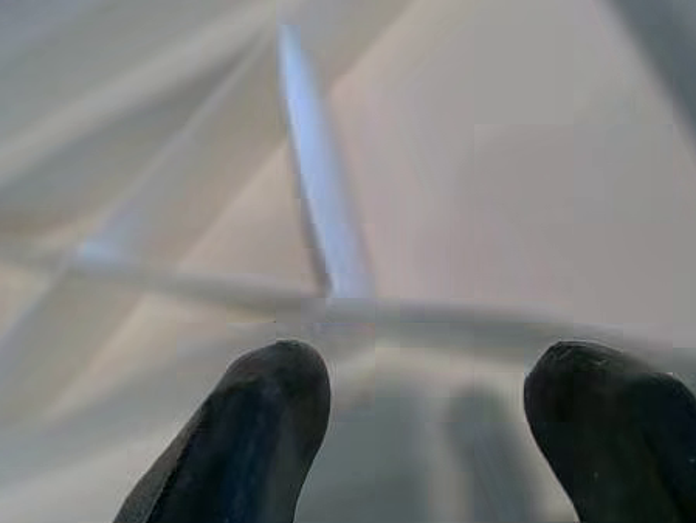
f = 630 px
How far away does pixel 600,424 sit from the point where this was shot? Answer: 0.077 meters
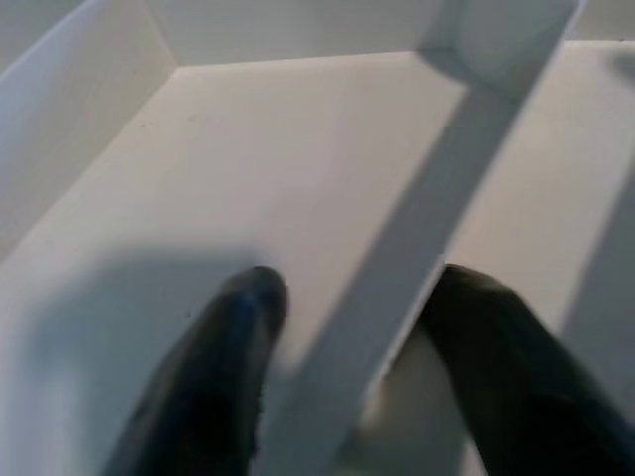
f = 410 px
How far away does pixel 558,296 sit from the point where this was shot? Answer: 0.099 meters
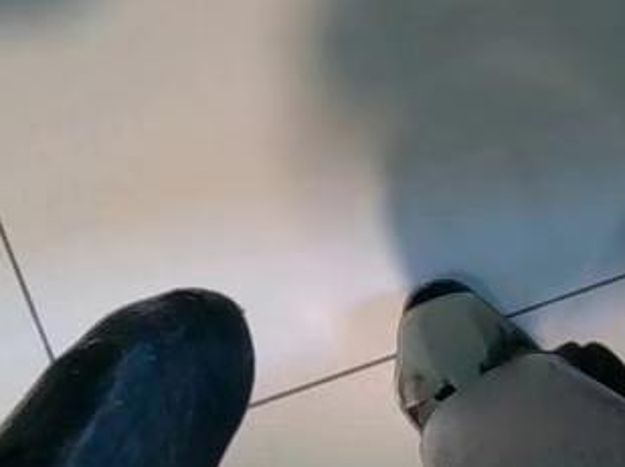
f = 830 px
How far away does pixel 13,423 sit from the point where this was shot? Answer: 0.070 meters
